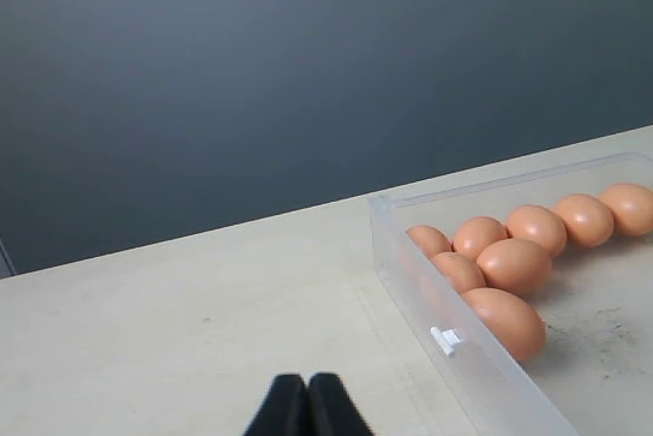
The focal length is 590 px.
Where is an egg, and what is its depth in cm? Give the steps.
Pixel: (513, 321)
Edges: (484, 288), (539, 351)
Apparent span = √((539 - 484)² + (351 - 288)²) = 84 px
True span ≈ 4.9 cm
Distance = focal length · true span / apparent span = 590 · 4.9 / 84 = 34.4 cm
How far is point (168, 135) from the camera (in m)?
1.009
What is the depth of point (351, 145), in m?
1.057
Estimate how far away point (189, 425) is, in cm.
38.0
